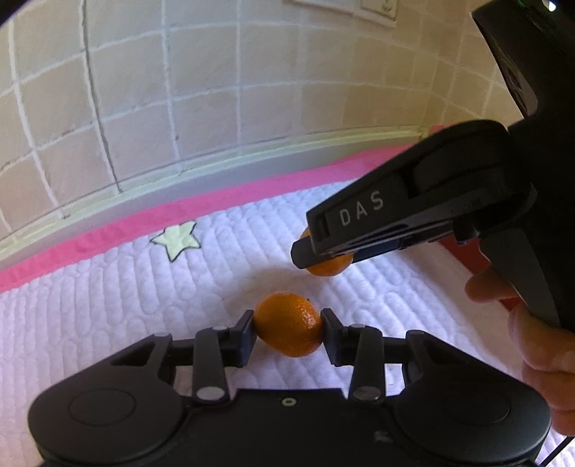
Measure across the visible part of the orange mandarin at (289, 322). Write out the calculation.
True span ≈ 3.0 cm
Endpoints: (274, 349), (304, 298)
Span in pixels = √((304 - 274)² + (349 - 298)²) = 59 px
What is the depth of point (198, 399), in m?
0.057
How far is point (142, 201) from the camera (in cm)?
25.2
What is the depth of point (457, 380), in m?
0.057
